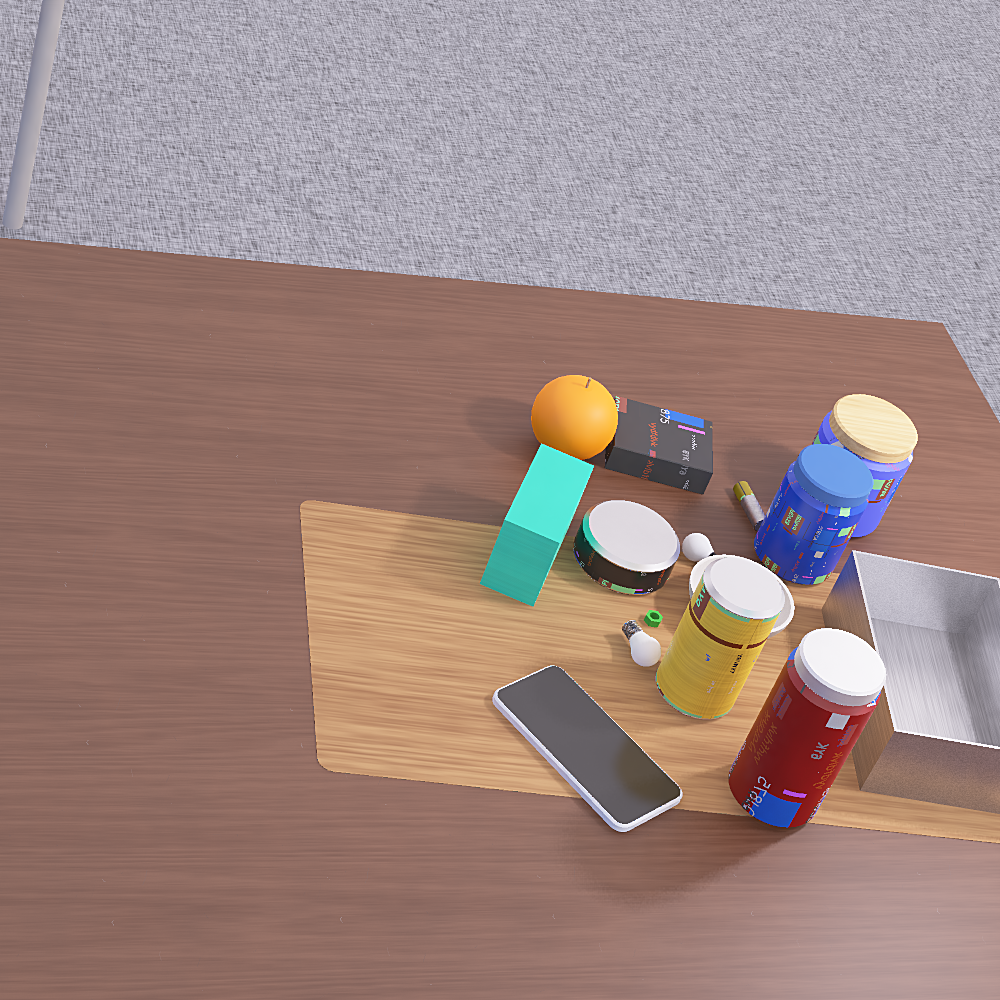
Range to the jar at [807, 727]?
a: 3.5 m
b: 1.7 m
b

Range to the battery at [749, 504]?
a: 0.8 m
b: 3.2 m
c: 1.3 m
d: 2.0 m
d

Range to the bulb at [697, 547]?
a: 1.1 m
b: 0.4 m
c: 0.7 m
d: 2.0 m
d

Range to pixel [852, 372]?
a: 1.5 m
b: 1.0 m
c: 0.7 m
d: 2.3 m
d

Range to the can at [719, 637]?
a: 2.5 m
b: 0.9 m
c: 1.8 m
d: 1.2 m
c

Range to pixel [800, 677]?
a: 1.7 m
b: 1.1 m
a

Give me the depth of pixel [580, 754].
a: 1.8 m
b: 0.5 m
c: 3.2 m
d: 0.9 m
a

Any idea how far pixel [852, 372] is from the can at [719, 637]?
a: 0.3 m
b: 0.6 m
c: 1.1 m
b

